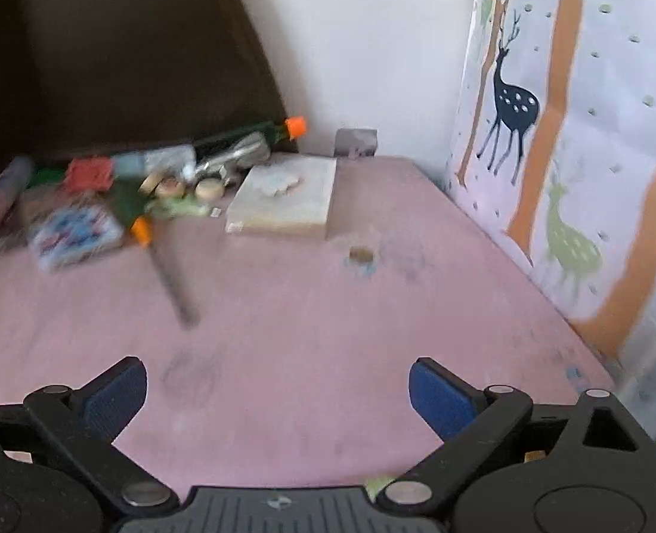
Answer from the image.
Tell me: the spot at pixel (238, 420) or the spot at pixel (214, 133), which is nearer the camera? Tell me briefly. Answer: I'd say the spot at pixel (238, 420).
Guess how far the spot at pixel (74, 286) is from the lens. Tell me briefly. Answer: Roughly 28 cm.
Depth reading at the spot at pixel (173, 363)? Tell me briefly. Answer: About 24 cm.
